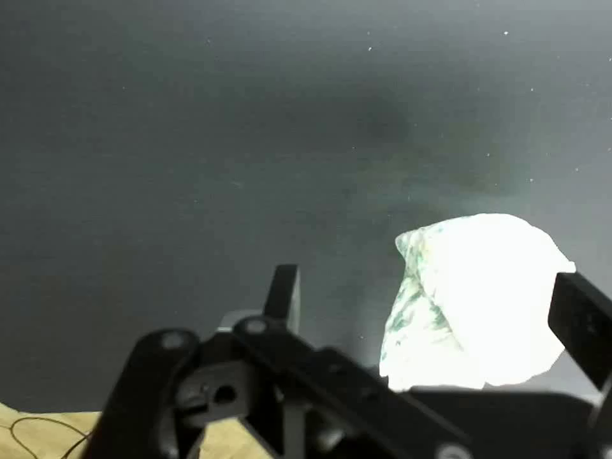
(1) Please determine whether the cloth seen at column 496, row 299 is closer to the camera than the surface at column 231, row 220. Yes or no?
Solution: Yes.
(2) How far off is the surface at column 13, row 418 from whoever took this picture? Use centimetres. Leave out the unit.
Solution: 205.9
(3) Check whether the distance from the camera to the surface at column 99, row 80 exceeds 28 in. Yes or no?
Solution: No.
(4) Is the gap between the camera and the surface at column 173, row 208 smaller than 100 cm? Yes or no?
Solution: Yes.
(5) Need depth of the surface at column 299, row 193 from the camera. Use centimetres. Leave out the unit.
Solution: 50.4
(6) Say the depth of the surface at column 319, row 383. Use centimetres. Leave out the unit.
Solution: 8.7
